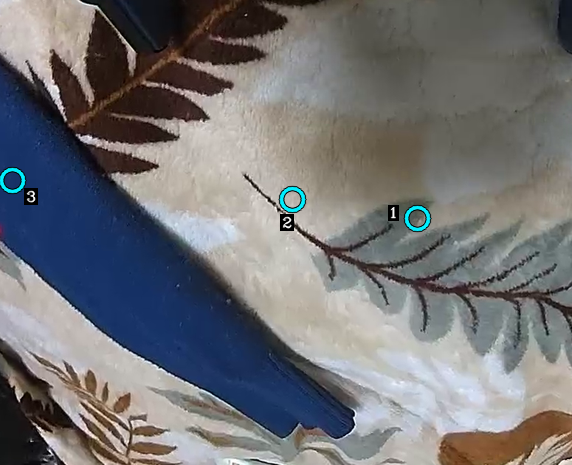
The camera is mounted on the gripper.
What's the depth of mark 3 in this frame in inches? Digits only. 7.1
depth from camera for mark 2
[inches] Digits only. 6.3
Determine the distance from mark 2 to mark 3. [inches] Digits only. 5.2
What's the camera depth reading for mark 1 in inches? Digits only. 5.9
